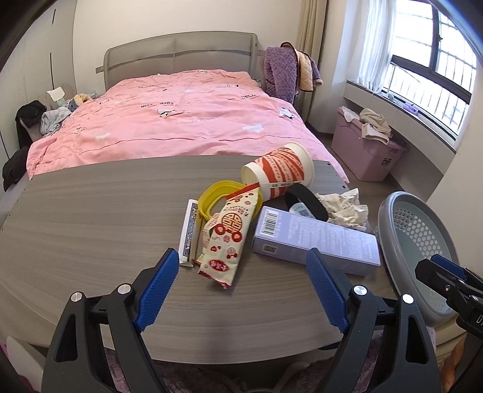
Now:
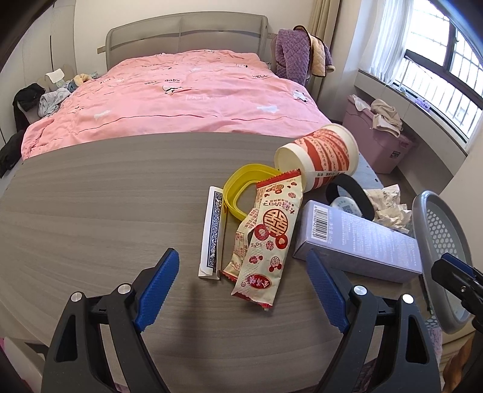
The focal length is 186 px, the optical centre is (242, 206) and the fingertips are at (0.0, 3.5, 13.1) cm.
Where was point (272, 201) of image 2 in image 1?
[231, 208]
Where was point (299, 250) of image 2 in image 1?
[254, 245]
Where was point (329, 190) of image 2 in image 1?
[288, 198]
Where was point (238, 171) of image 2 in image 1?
[212, 186]
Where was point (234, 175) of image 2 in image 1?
[208, 190]
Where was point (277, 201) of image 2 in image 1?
[235, 207]
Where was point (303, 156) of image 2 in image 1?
[259, 172]
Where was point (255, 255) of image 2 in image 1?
[215, 245]
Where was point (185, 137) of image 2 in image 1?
[174, 160]
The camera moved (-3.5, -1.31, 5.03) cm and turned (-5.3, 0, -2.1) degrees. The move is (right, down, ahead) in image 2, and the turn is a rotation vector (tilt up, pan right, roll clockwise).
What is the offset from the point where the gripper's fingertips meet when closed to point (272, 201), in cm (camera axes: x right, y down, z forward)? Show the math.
Match in image 1: (231, 208)
Lens distortion: small
With the camera's turn undone = (231, 208) rotated by (5.3, 0, 2.1) degrees = (231, 190)
Parallax in x = 231 - 272 = -41 px
Pixels from centre = 231 - 242 = -11 px
Depth = (focal length · move right - pixels from centre · move ahead) / parallax = (186 · (-3.5) - (-11) · 5.03) / (-41) = (-651 - (-55.33)) / (-41) = -595.67 / (-41) = 14.5 cm
Right of the camera = (x - centre x) · depth / focal length = (272 - 242) · 14.5 / 186 = 2.3 cm
Down from the camera = (y - centre y) · depth / focal length = (201 - 206) · 14.5 / 186 = -0.4 cm
From the fingertips = (right, down, depth) - fingertips = (2.3, -0.4, 14.5) - (0.0, 3.5, 13.1) = (2.3, -3.9, 1.4) cm
Between the fingers? no
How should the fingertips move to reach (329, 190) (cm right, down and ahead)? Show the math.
Match in image 1: (288, 198)
Lens distortion: too large to triangulate
Estimated depth ≈ 19.0 cm
Right of the camera ≈ 9.7 cm
Down from the camera ≈ -1.8 cm
From the fingertips = (right, down, depth) - fingertips = (9.7, -1.8, 19.0) - (0.0, 3.5, 13.1) = (9.7, -5.3, 5.9) cm
Between the fingers? no
